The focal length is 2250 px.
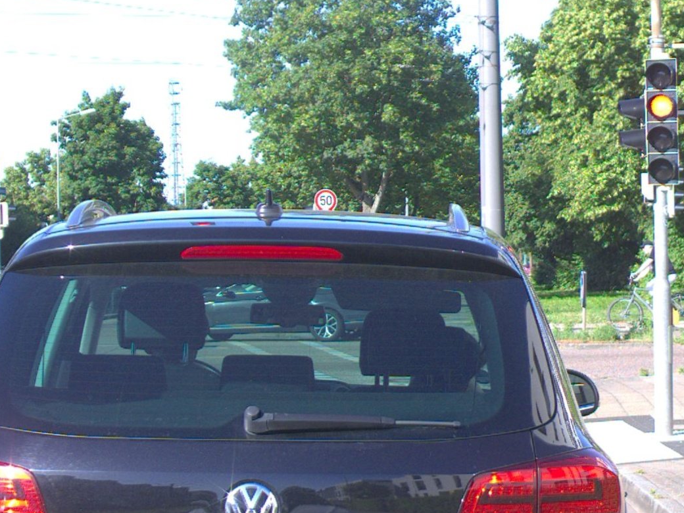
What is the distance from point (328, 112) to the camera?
221 feet

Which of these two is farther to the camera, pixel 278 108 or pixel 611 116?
pixel 278 108

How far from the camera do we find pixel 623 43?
1918 inches

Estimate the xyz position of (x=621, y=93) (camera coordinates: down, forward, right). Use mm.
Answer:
(-3530, 49081, 6113)

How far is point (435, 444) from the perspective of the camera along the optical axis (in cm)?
475

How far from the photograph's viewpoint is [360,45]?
66140 mm

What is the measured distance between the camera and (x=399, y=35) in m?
67.5

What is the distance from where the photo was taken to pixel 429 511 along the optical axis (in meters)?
4.62

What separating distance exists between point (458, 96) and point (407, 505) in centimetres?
6464

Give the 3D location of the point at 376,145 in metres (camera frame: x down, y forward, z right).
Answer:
(-3.33, 67.91, 1.04)

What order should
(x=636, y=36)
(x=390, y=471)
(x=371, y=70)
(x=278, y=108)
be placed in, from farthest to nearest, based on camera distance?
(x=278, y=108), (x=371, y=70), (x=636, y=36), (x=390, y=471)

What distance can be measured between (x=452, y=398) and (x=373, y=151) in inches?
2443

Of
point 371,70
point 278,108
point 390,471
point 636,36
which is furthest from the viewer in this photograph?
point 278,108

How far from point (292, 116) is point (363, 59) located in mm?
2782

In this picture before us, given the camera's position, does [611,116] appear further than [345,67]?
No

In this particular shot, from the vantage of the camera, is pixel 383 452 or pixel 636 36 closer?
pixel 383 452

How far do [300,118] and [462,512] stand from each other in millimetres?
63557

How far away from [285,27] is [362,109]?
11.9ft

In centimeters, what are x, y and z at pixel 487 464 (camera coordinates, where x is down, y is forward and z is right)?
(44, 482, 31)

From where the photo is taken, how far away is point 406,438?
15.5 feet

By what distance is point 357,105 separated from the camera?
68.2 m

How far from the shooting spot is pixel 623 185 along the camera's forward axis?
48846 millimetres

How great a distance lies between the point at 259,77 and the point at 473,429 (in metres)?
65.5
